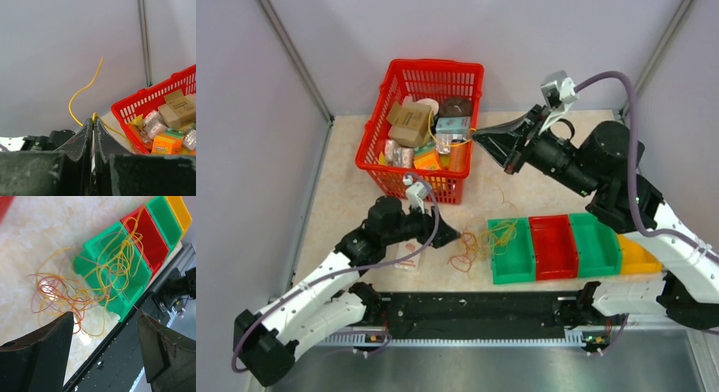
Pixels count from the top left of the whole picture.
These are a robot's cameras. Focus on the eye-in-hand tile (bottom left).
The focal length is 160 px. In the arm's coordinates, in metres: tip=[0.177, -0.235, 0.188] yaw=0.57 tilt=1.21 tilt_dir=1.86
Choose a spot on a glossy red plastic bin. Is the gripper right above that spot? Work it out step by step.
Glossy red plastic bin: pixel (152, 239)
Where the gripper would land: (47, 324)
Offset right in the picture ~ 0.249 m
Offset up in the picture ~ 0.236 m
Picture right, in the arm's axes = (cos(yaw), sin(yaw)) = (cos(0.57), sin(0.57)) = (0.842, 0.540)
Picture up, in the arm's axes = (-sin(yaw), cos(yaw)) = (-0.540, 0.842)
Move = offset right * picture right + offset up * picture up = 0.249 * (0.842, 0.540) + 0.236 * (-0.540, 0.842) = (0.082, 0.333) m
New position = tip + move = (0.177, -0.235) + (0.082, 0.333) = (0.259, 0.098) m
Length of the move = sqrt(0.082**2 + 0.333**2) = 0.343 m
Lined up (within 0.02 m)? 0.343 >= 0.02, so no
